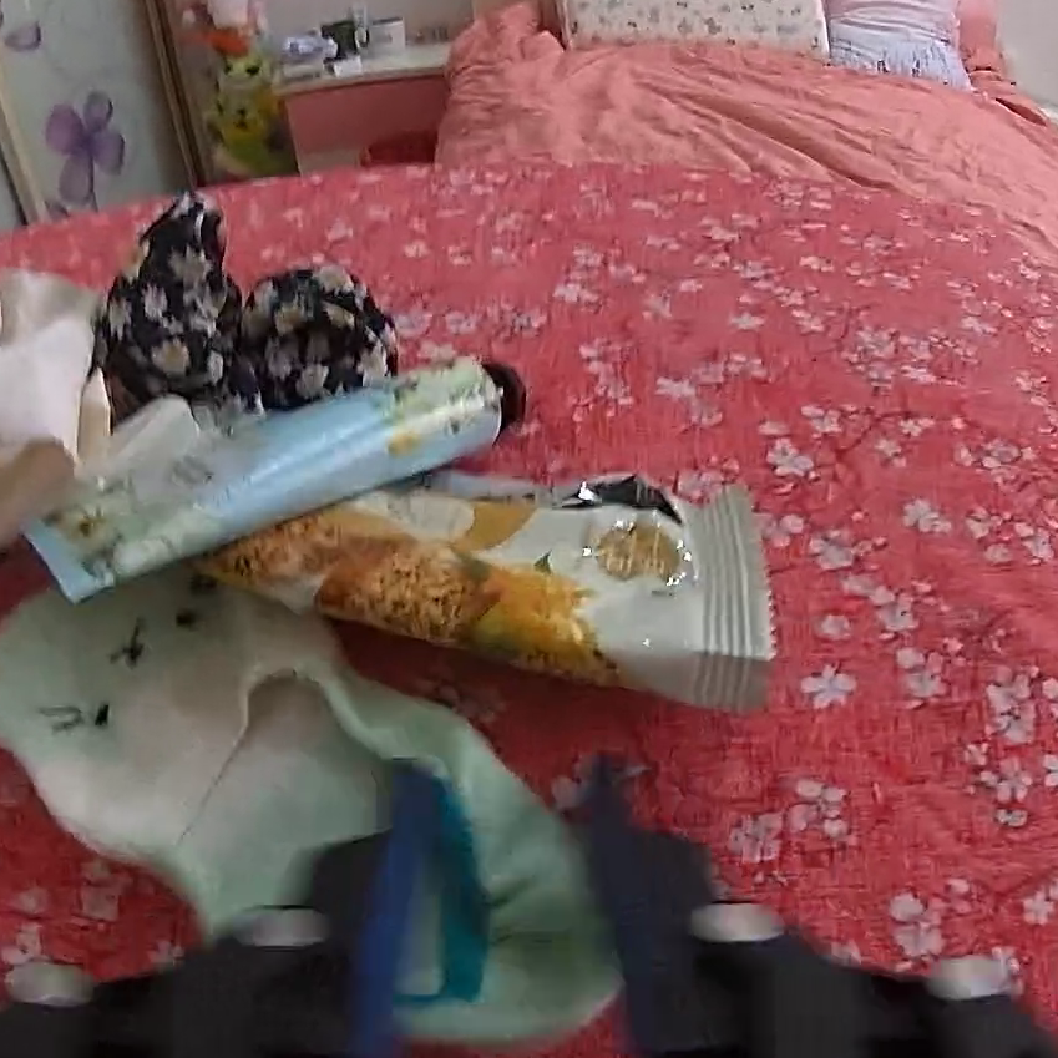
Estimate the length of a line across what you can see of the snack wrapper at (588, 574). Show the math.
Actual span ≈ 9.1 cm
Edges: (287, 523), (770, 606)
Span in pixels = √((770 - 287)² + (606 - 523)²) = 490 px
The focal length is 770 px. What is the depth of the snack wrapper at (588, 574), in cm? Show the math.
Depth = focal length · actual span / span in pixels = 770 · 9.1 / 490 = 14.3 cm
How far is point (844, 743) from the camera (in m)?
0.14
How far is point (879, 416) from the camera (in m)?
0.20
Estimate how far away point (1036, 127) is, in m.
1.22
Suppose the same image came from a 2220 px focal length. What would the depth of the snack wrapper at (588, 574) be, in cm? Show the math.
Depth = focal length · actual span / span in pixels = 2220 · 9.1 / 490 = 41.2 cm
